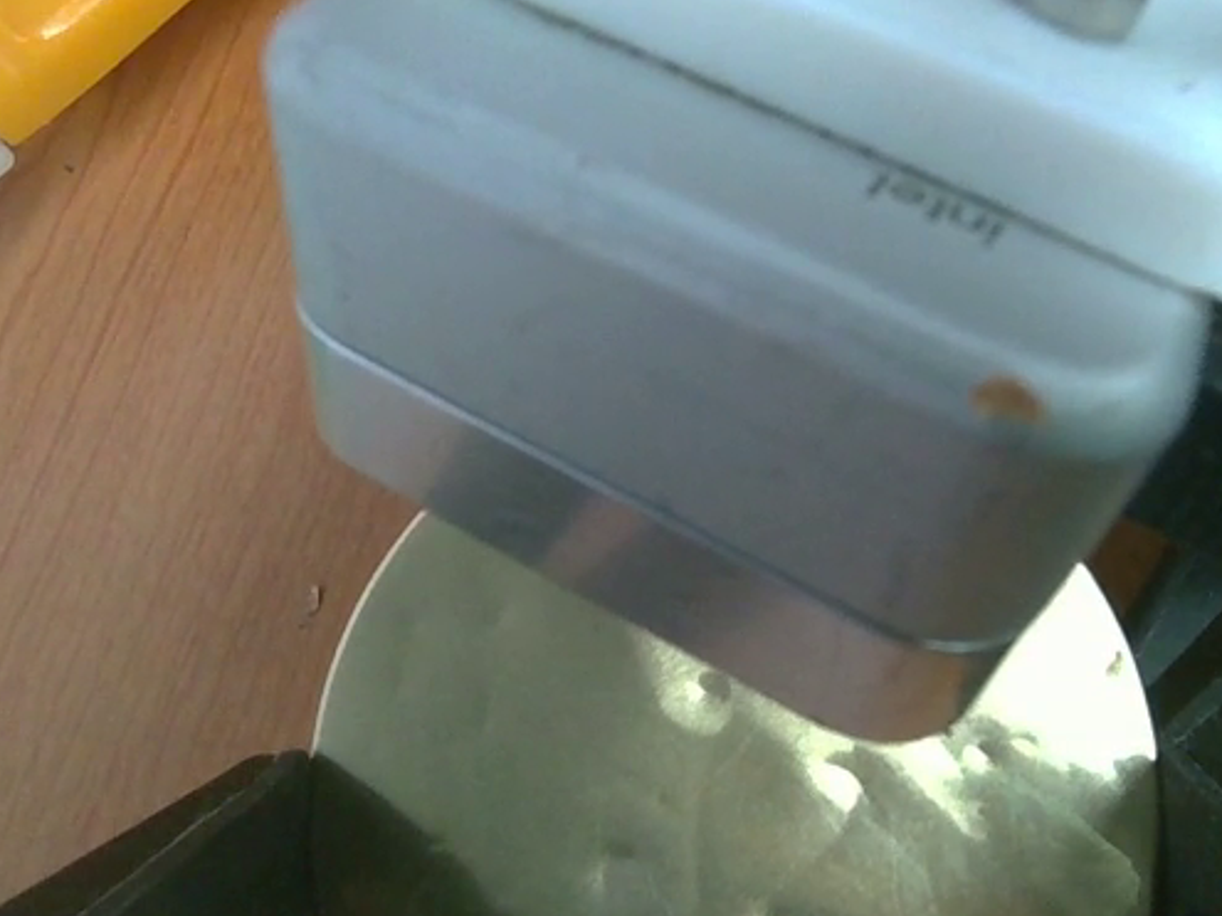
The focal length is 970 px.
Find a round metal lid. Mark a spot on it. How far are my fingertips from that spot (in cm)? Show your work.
Where the fingertips would meet: pixel (728, 817), depth ~ 9.5 cm
Round metal lid: pixel (586, 848), depth ~ 8.6 cm
Forward = object depth - fingertip depth = 8.6 - 9.5 = -0.9 cm
Right of the fingertips ~ -1.3 cm
Down from the fingertips ~ -0.1 cm
Total distance = sqrt(forward**2 + right**2 + down**2) = sqrt((-0.9)**2 + (-1.3)**2 + (-0.1)**2) = 1.6 cm
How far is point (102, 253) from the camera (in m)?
0.187
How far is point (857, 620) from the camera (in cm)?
4.8
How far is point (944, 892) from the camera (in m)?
0.085
